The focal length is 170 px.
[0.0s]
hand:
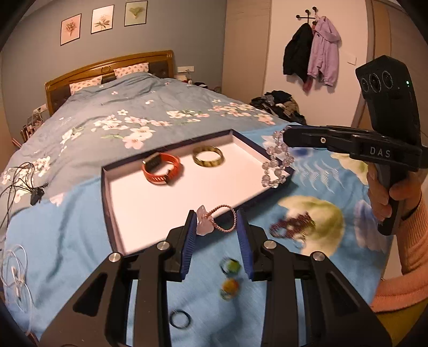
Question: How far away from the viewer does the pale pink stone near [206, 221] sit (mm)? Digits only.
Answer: 125

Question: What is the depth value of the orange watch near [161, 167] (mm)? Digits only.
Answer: 300

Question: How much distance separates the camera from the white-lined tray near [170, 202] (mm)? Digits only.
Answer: 239

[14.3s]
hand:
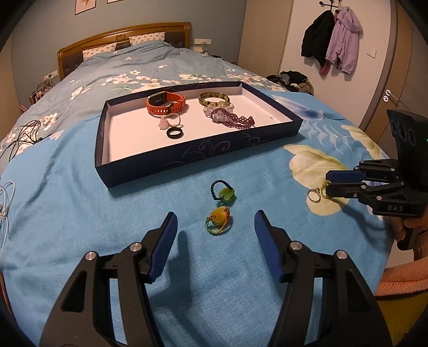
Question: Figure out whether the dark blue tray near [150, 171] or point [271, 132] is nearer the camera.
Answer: dark blue tray near [150, 171]

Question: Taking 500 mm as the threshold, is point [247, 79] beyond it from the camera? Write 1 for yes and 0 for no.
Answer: 1

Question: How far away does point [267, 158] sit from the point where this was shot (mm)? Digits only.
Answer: 205

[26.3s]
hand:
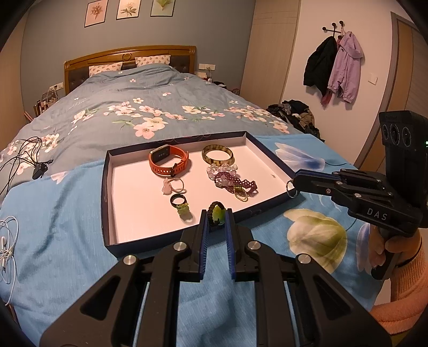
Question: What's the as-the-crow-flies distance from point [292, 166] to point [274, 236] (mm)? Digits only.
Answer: 194

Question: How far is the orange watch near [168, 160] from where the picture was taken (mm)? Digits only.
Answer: 294

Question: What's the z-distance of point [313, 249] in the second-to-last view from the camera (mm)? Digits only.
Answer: 125

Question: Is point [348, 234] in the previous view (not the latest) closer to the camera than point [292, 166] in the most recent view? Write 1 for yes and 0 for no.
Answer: 1

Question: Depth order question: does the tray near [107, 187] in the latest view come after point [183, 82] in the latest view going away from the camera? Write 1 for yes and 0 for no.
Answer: 0

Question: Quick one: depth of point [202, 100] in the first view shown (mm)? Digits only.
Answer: 1038

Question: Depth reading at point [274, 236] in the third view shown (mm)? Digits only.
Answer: 200

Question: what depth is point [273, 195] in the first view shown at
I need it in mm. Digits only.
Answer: 260

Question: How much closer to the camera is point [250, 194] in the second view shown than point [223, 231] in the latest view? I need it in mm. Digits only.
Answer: 35

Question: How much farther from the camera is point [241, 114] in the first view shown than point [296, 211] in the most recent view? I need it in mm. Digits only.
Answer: 590

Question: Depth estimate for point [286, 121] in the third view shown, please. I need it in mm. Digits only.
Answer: 1500

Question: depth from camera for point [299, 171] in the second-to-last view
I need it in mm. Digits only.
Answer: 196

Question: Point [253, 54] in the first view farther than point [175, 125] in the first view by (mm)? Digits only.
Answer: 1085

